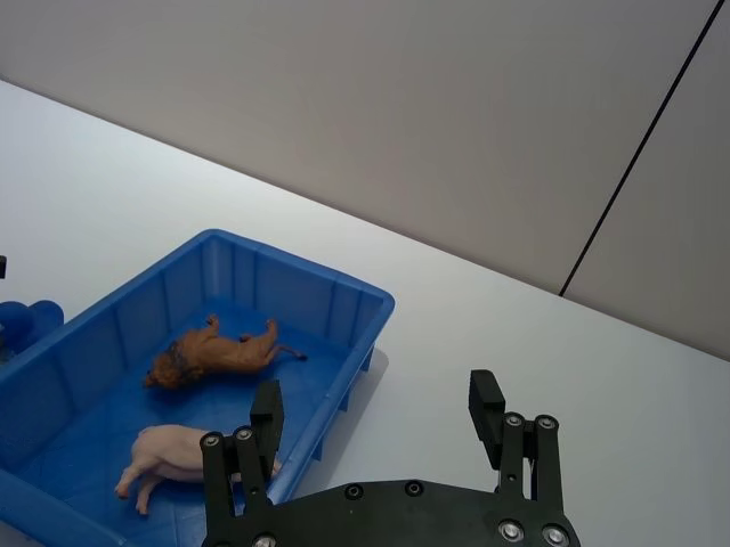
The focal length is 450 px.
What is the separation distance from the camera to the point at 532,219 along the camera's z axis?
51.3cm

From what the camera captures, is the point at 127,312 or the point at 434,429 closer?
the point at 127,312

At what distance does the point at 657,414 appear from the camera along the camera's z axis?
0.408 meters

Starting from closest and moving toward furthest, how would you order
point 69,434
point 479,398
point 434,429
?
point 479,398, point 69,434, point 434,429

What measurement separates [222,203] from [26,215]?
8.20 inches

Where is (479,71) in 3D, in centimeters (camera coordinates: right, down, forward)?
(12.1, -21.0, 46.2)

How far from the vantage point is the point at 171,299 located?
365 millimetres

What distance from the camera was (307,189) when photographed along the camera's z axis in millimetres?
620

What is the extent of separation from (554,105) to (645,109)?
0.080 meters

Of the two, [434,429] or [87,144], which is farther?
[87,144]

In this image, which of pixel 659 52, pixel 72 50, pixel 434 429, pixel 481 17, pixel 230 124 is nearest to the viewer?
pixel 434 429

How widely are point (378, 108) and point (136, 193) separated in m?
0.314

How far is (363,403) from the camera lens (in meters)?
0.359

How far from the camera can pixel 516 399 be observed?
1.290ft

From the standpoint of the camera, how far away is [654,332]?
516 millimetres

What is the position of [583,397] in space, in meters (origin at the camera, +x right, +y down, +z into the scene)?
(0.203, 0.114, 0.411)

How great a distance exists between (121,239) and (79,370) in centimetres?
22.2

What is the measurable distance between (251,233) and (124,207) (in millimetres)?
152

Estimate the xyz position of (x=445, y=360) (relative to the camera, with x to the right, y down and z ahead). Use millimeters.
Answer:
(77, 80, 416)

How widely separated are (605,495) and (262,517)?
0.321 metres

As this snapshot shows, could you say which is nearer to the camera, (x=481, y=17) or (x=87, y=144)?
(x=481, y=17)

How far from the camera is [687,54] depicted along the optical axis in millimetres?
387

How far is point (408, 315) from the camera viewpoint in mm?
458
